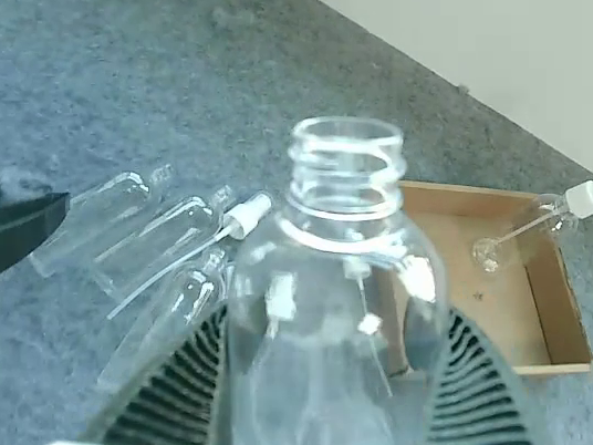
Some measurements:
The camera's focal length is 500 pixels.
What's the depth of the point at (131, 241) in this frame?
about 0.371m

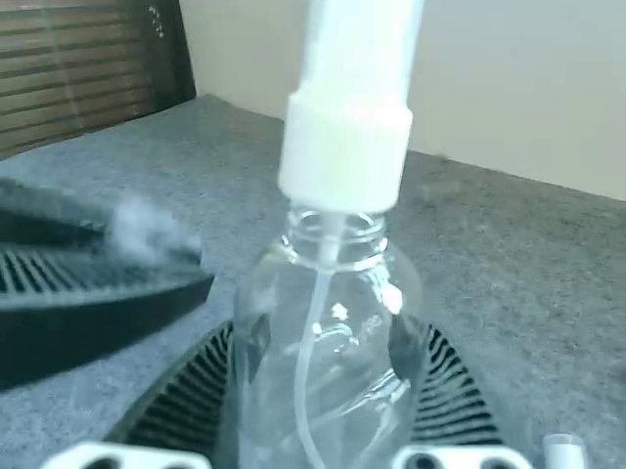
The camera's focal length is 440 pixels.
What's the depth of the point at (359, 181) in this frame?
about 0.073m

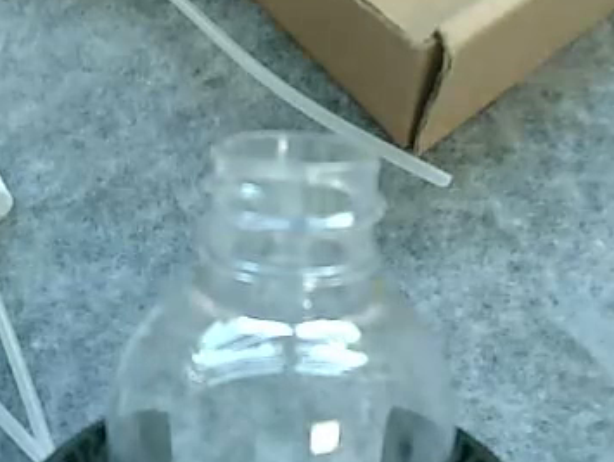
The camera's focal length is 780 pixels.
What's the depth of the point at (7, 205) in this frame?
about 0.172m

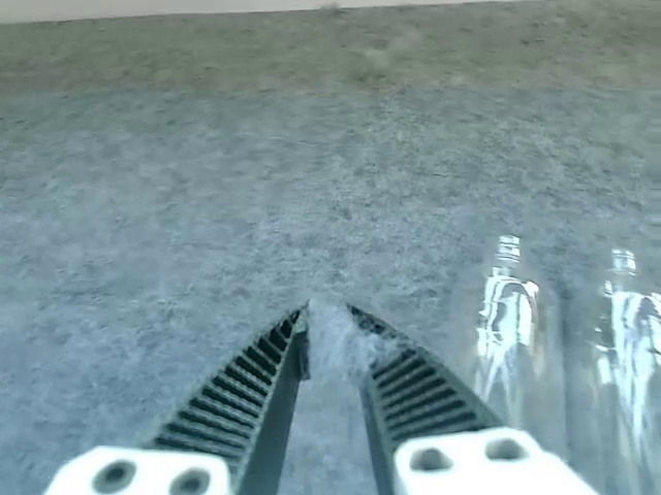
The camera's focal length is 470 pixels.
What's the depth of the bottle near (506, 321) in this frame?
about 0.202m

